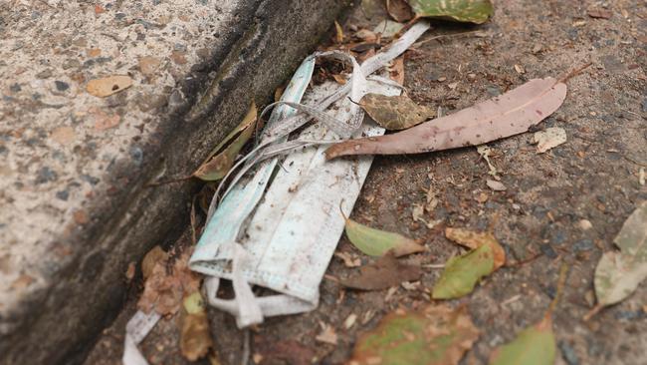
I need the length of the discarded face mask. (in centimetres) 24.1
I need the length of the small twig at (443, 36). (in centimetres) 6.0
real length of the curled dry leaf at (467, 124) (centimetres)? 18.4
